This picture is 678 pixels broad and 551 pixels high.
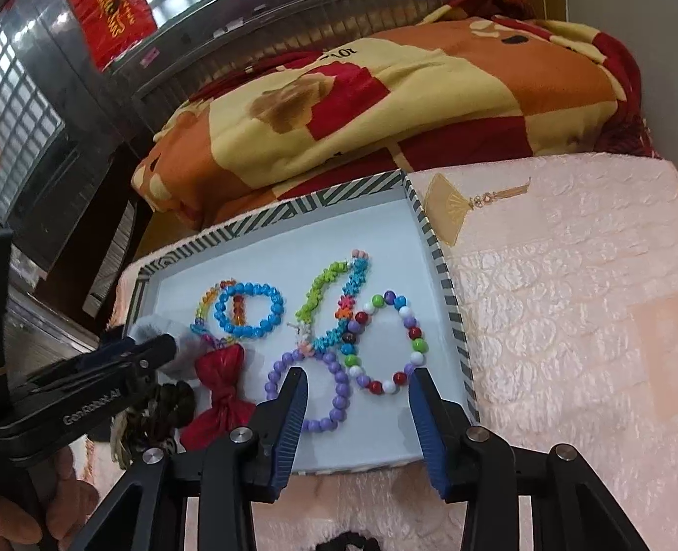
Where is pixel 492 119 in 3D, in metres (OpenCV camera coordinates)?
(0.138, -0.147, 0.227)

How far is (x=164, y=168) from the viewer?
292mm

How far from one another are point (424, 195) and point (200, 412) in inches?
11.12

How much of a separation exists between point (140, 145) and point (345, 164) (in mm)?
547

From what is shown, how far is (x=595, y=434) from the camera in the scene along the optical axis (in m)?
0.127

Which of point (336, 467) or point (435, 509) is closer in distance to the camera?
point (435, 509)

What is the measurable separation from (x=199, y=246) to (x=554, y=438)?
36.6cm

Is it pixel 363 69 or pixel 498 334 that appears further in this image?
pixel 363 69

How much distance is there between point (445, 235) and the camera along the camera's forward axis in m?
0.252

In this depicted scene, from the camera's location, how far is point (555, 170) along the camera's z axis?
0.230m

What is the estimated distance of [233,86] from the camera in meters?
0.443

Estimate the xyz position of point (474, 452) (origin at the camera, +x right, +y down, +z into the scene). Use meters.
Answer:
(0.036, 0.046, 0.065)

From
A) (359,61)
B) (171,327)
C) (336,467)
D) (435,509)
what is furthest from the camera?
(359,61)

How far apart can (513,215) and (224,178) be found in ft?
0.933

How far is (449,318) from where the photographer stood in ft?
0.618

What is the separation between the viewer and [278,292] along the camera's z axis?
266 mm

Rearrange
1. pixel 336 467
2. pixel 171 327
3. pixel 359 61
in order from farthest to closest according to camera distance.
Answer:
pixel 359 61
pixel 171 327
pixel 336 467

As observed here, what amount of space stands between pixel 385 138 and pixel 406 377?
0.224 m

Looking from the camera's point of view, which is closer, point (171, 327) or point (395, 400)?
point (395, 400)

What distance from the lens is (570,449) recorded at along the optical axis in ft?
0.183

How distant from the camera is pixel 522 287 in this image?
205mm

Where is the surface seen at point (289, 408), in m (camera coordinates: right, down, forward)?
(-0.017, 0.043, 0.092)

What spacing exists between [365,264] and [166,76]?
55.7cm
